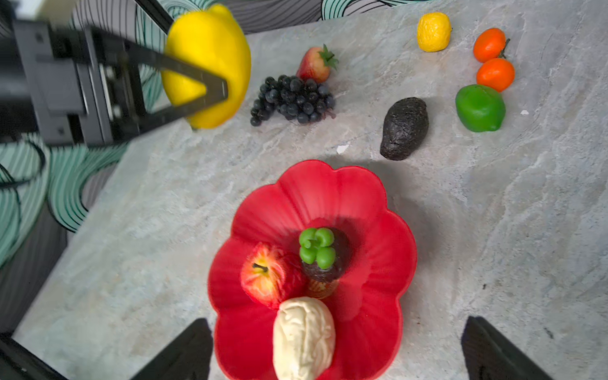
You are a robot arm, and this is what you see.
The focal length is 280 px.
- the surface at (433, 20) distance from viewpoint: 0.379m
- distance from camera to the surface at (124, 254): 0.544m
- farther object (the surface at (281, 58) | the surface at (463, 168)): the surface at (281, 58)
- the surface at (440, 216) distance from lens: 0.315m
